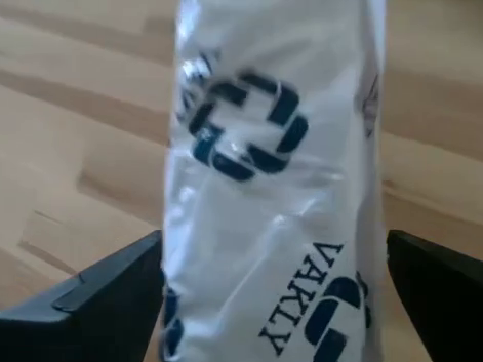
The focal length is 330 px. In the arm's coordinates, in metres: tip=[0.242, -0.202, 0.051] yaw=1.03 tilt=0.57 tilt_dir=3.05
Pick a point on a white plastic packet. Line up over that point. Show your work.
White plastic packet: at (272, 185)
Where the gripper would land: (284, 242)
Gap right in the picture ~ 0.006 m (measured in the arm's xy plane; from this camera angle, the point appears left of the landing spot)
Gap up in the picture ~ 0.013 m
Picture right, in the arm's axes = (cos(yaw), sin(yaw)) = (cos(1.03), sin(1.03)) = (0.515, 0.857)
Picture up, in the arm's axes = (-sin(yaw), cos(yaw)) = (-0.857, 0.515)
Move = gap right * picture right + gap up * picture up = 0.006 * (0.515, 0.857) + 0.013 * (-0.857, 0.515) = (-0.008, 0.012) m
Target = tip + move = (0.242, -0.202) + (-0.008, 0.012) = (0.234, -0.190) m
Length of the move = sqrt((-0.008)**2 + 0.012**2) = 0.014 m
Lined up before moving (within 0.02 m)? 0.014 < 0.02, so yes
